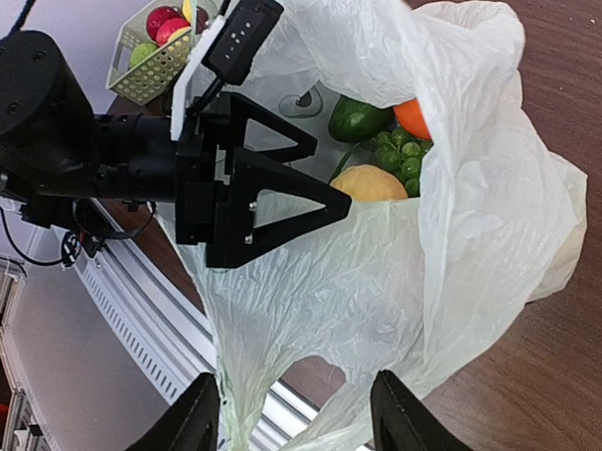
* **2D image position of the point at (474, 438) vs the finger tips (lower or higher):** Lower.
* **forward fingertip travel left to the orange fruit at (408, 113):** 22.5 centimetres.
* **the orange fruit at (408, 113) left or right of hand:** Right.
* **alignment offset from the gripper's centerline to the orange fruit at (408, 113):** 10.3 centimetres right, 5.4 centimetres up.
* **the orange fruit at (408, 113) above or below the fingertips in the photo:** Above.
